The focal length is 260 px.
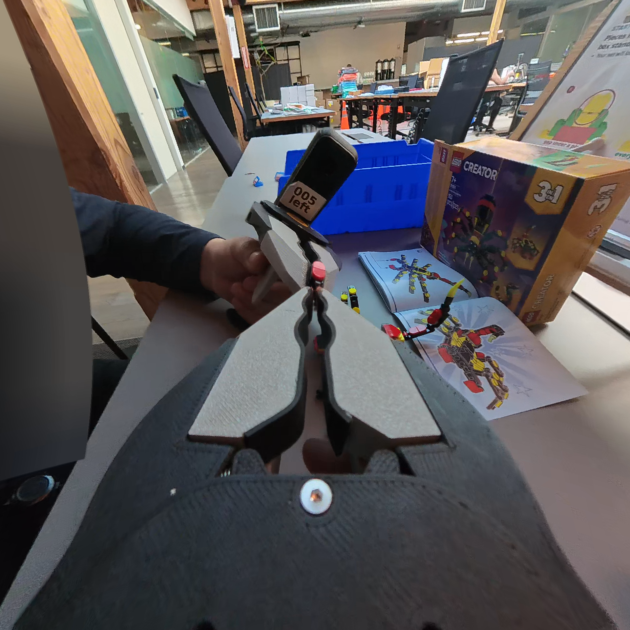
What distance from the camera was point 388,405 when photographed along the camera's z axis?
72 millimetres

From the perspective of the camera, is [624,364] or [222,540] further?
[624,364]

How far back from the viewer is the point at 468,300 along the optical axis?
29.1 cm

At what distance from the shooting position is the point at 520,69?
13.233ft

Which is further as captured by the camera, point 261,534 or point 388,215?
point 388,215

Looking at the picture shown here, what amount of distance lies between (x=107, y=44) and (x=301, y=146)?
157.58 inches

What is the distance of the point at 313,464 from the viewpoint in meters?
0.181

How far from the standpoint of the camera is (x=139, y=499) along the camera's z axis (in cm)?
5.2

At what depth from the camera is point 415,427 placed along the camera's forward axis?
0.067 metres

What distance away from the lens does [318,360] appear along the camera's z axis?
0.254 m

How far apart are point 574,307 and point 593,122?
183 millimetres

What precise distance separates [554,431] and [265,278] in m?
0.236

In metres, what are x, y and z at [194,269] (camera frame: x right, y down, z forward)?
(-0.145, -0.054, 0.316)

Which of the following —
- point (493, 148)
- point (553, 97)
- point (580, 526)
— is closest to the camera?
point (580, 526)

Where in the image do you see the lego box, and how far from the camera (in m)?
[528,221], 0.221 m

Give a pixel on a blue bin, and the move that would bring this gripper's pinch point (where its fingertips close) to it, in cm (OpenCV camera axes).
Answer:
[375, 191], offset (9.4, -17.9, 25.9)

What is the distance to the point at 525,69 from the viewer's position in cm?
403.1

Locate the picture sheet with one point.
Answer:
(494, 368)

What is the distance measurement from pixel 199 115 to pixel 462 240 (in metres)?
1.065

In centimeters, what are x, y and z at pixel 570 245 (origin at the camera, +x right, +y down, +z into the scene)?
(20.1, -5.5, 20.8)
